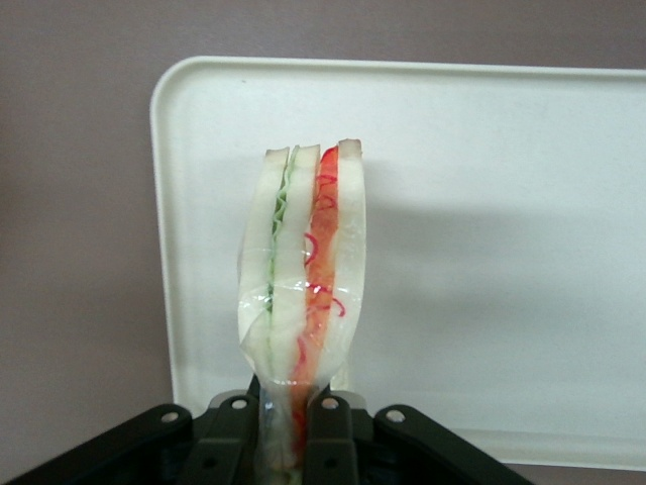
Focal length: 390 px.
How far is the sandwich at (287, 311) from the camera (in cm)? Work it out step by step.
True size ≈ 4.6 cm
Edge pixels: (238, 310), (359, 313)
Size in pixels = √((359 − 238)² + (313 − 310)²) = 121 px
Distance = focal length × true size / size in pixels = 390 × 4.6 / 121 = 14.8 cm
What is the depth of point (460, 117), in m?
0.23
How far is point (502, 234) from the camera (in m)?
0.25
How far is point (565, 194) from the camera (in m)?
0.24
